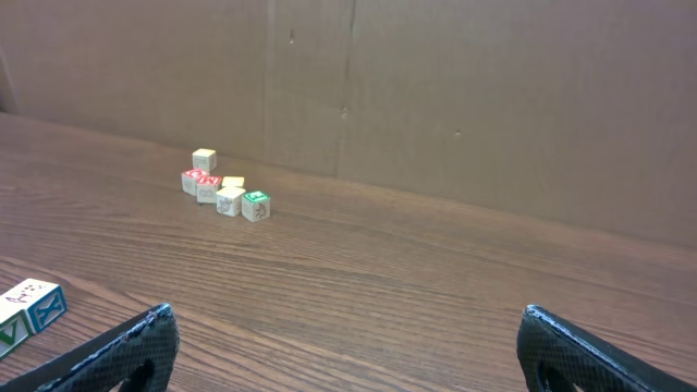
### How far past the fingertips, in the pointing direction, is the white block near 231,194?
37.1 cm.

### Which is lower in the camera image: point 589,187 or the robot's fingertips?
The robot's fingertips.

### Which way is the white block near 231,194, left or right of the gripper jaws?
Left.

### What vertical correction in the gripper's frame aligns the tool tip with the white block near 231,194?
Down by 13.1 cm.

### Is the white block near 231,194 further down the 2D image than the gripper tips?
No.

